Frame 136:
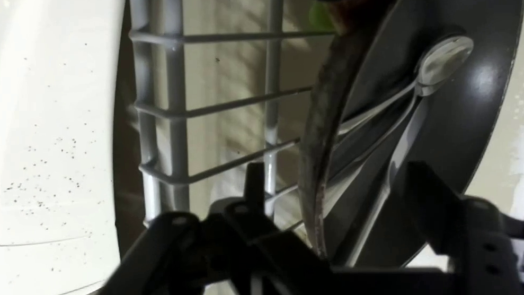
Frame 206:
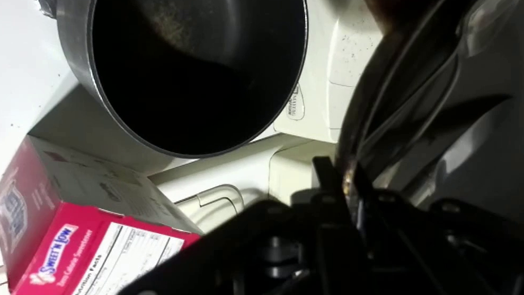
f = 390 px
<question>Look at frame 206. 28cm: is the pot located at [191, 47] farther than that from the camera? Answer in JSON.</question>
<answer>{"answer": true}</answer>
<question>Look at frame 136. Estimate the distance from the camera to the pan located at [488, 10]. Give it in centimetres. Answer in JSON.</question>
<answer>{"answer_cm": 23.9}</answer>
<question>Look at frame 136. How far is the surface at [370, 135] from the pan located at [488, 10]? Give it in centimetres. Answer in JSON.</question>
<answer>{"answer_cm": 11.0}</answer>
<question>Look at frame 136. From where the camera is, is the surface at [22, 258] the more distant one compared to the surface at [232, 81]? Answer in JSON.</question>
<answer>{"answer": false}</answer>
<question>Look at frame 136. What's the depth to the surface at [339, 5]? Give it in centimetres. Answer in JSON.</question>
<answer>{"answer_cm": 14.9}</answer>
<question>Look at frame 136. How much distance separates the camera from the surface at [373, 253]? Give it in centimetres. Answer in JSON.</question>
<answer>{"answer_cm": 26.9}</answer>
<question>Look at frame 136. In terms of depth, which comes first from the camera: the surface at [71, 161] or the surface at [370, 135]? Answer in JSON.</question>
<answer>{"answer": "surface at [370, 135]"}</answer>
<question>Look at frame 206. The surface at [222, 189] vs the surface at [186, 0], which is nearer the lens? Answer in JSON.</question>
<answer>{"answer": "surface at [186, 0]"}</answer>
